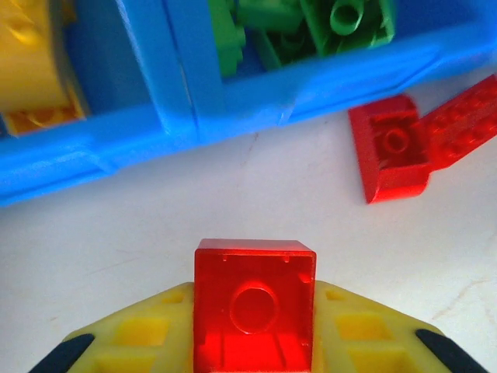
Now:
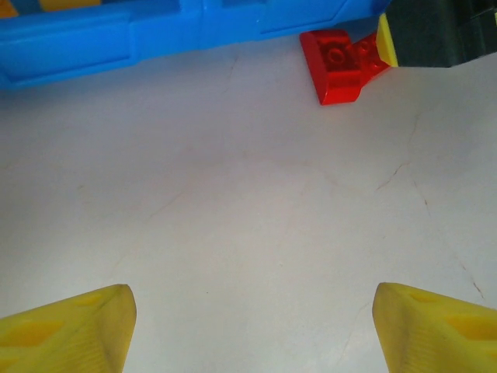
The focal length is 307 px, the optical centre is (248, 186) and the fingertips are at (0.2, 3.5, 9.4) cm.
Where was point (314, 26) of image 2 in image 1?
[369, 98]
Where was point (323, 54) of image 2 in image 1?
[377, 141]
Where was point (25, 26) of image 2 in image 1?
out of view
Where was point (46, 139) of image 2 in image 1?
[11, 258]
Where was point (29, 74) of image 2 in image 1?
out of view
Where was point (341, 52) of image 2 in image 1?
[404, 133]
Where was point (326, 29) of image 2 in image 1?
[387, 98]
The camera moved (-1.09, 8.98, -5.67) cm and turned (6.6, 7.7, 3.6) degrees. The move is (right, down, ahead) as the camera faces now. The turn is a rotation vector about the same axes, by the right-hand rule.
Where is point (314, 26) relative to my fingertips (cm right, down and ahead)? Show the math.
Same point in image 1: (369, 98)
Lens distortion: small
Without the rotation = (369, 98) rotated by (-6.6, -7.7, -3.6) degrees = (317, 132)
Parallax in y = 132 - 26 = 106 px
Pixels from centre = 132 - 186 = -54 px
Depth = (focal length * move down - pixels from centre * move ahead) / parallax = (307 * 8.98 - (-54) * (-5.67)) / 106 = (2756.86 - 306.18) / 106 = 2450.68 / 106 = 23.1 cm
Right of the camera ~ 5.0 cm
Down from the camera ~ -12.2 cm
From the fingertips = (right, down, depth) - fingertips = (5.0, -12.2, 23.1) - (0.2, 3.5, 9.4) = (4.8, -15.7, 13.7) cm
Is that point where the fingertips would close? no
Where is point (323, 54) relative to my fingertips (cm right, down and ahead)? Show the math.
Same point in image 1: (377, 141)
Lens distortion: small
Without the rotation = (377, 141) rotated by (-6.6, -7.7, -3.6) degrees = (328, 172)
Parallax in y = 172 - 54 = 118 px
Pixels from centre = 172 - 186 = -14 px
Depth = (focal length * move down - pixels from centre * move ahead) / parallax = (307 * 8.98 - (-14) * (-5.67)) / 118 = (2756.86 - 79.38) / 118 = 2677.48 / 118 = 22.7 cm
Right of the camera = (x - centre x) * depth / focal length = (323 - 248) * 22.7 / 307 = 5.5 cm
Down from the camera = (y - centre y) * depth / focal length = (54 - 186) * 22.7 / 307 = -9.8 cm
From the fingertips = (right, down, depth) - fingertips = (5.5, -9.8, 22.7) - (0.2, 3.5, 9.4) = (5.3, -13.3, 13.3) cm
Is that point where the fingertips would close? no
